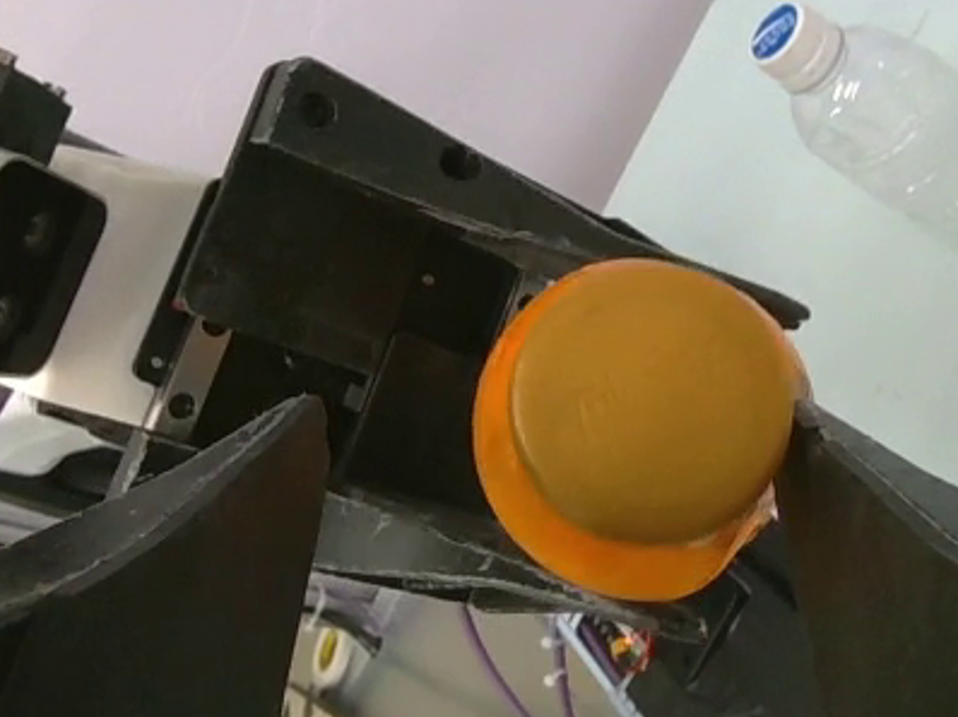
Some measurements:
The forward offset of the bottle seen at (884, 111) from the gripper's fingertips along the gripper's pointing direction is 229 millimetres.
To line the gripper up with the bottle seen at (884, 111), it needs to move 137 millimetres right.
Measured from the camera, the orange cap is 124 millimetres away.
